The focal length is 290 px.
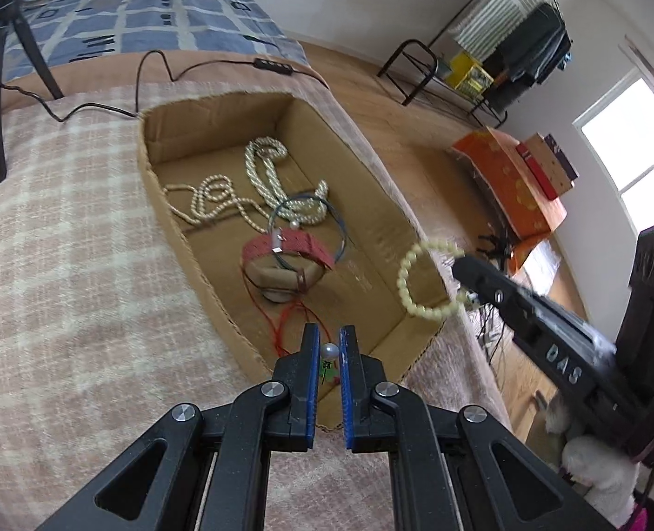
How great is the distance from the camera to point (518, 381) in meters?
0.91

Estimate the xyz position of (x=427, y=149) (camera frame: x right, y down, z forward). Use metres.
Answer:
(0.517, -0.596, 1.332)

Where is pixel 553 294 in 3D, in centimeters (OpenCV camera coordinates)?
(158.6, 21.3, 154.1)

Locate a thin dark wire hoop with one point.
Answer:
(308,228)

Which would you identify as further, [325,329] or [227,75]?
[227,75]

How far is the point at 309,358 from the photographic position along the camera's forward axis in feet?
0.31

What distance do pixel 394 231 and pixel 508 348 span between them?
103.7cm

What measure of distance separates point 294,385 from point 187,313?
0.445 feet

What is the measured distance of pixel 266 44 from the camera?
1.506 ft

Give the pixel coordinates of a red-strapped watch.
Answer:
(286,257)

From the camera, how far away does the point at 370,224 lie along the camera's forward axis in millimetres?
270

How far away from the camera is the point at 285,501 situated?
153 mm

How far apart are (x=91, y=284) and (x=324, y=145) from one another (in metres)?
0.24

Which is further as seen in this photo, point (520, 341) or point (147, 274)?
point (147, 274)

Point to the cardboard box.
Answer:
(150, 162)

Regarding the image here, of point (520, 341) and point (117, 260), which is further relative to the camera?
point (117, 260)

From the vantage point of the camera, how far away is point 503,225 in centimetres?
134.0

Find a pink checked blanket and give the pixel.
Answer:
[56,264]

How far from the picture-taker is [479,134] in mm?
1268

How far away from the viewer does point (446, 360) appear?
0.926 feet

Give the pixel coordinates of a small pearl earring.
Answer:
(329,350)

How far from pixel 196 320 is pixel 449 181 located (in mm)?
1378
